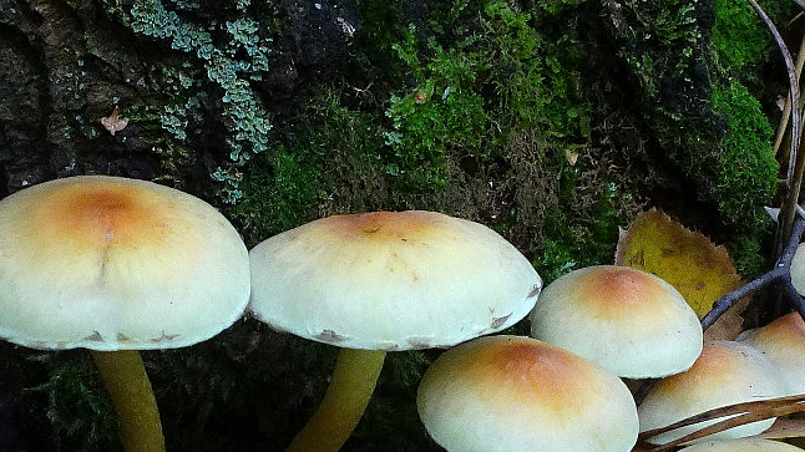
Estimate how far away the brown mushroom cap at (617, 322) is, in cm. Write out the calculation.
Opposite edges: (546, 287), (698, 356)
Physical span ≈ 3.4 cm
Apparent span = √((698 − 546)² + (356 − 287)²) = 167 px
Focal length ≈ 1380 px
Depth = focal length × physical span / apparent span = 1380 × 3.4 / 167 = 28.1 cm
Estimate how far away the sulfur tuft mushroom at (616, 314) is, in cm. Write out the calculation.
Opposite edges: (546, 287), (698, 356)
Physical span ≈ 3.4 cm
Apparent span = √((698 − 546)² + (356 − 287)²) = 167 px
Depth = focal length × physical span / apparent span = 1380 × 3.4 / 167 = 28.1 cm
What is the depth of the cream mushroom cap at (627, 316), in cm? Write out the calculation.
Opposite edges: (545, 288), (698, 357)
Physical span ≈ 3.4 cm
Apparent span = √((698 − 545)² + (357 − 288)²) = 168 px
Depth = focal length × physical span / apparent span = 1380 × 3.4 / 168 = 27.9 cm
